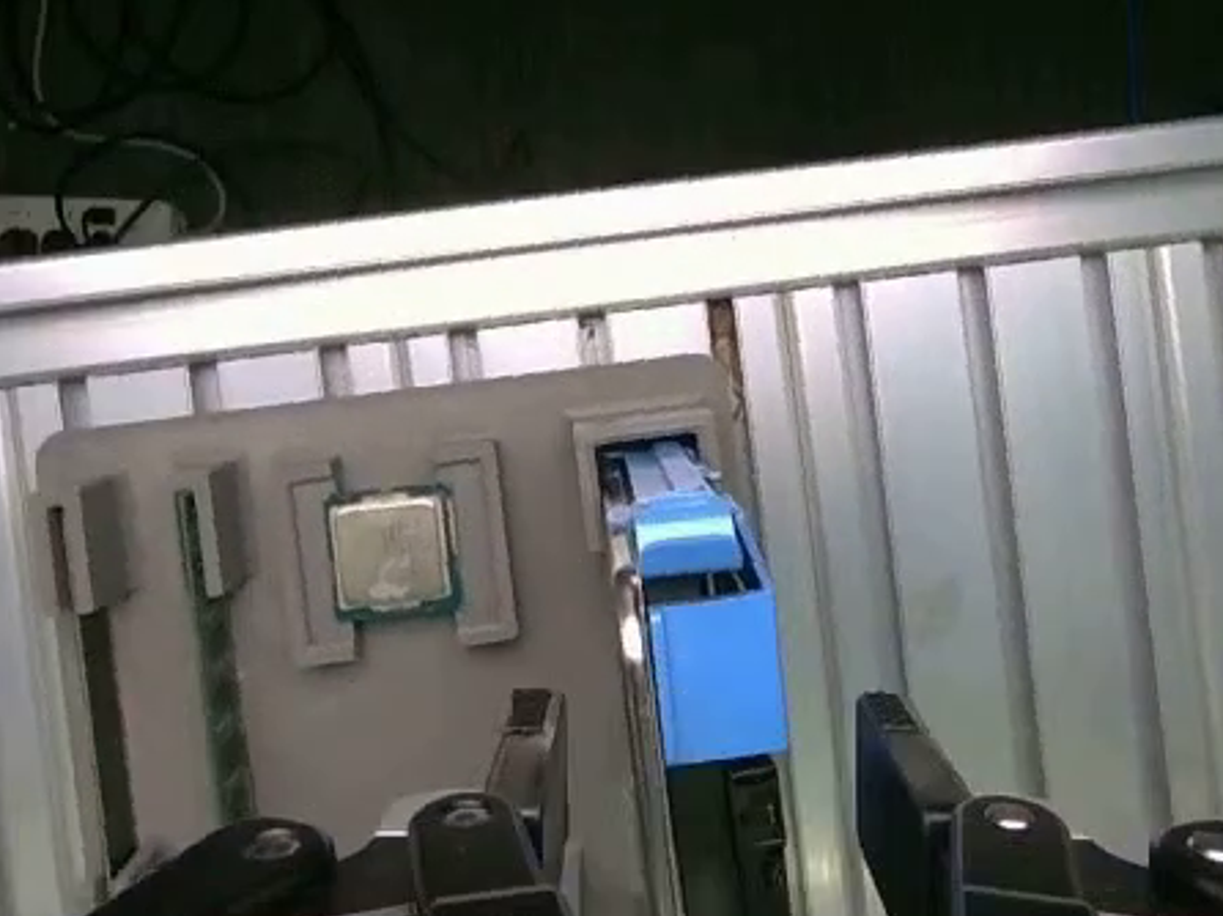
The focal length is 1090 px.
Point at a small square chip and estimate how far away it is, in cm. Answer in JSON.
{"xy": [390, 538], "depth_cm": 31.1}
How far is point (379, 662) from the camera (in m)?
0.324
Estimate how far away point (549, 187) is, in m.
1.153
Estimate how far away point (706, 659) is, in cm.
17.5
